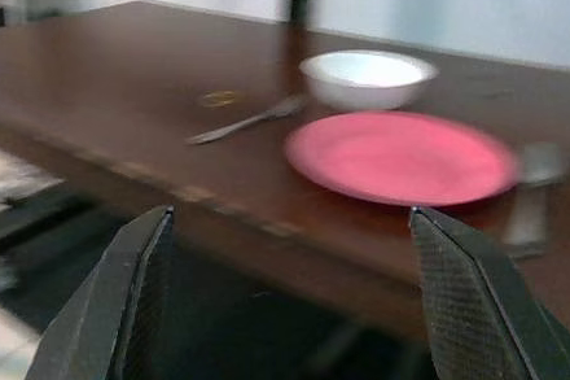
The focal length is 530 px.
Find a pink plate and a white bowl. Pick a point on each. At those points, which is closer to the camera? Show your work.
Pink plate: pixel (399, 158), depth ~ 52.6 cm
White bowl: pixel (354, 70), depth ~ 70.5 cm
Depths: 52.6 < 70.5
Closer to the camera: pink plate
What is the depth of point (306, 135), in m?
0.543
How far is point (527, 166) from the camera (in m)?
0.510
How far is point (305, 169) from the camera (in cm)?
49.4
